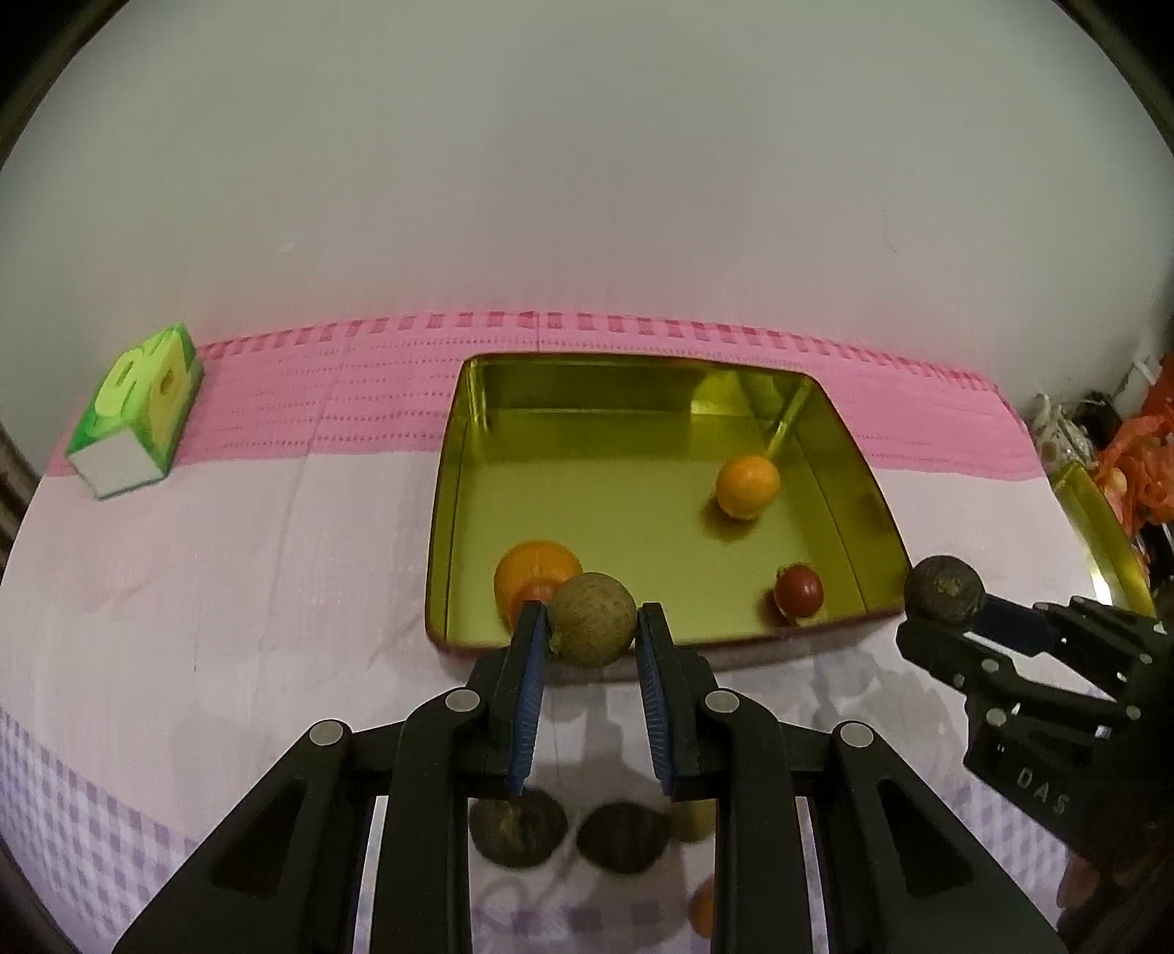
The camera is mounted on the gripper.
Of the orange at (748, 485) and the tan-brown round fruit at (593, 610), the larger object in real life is the orange.
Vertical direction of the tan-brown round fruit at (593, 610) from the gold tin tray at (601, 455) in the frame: down
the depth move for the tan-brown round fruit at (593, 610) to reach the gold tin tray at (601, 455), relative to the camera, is farther
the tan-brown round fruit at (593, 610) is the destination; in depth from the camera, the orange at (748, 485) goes closer
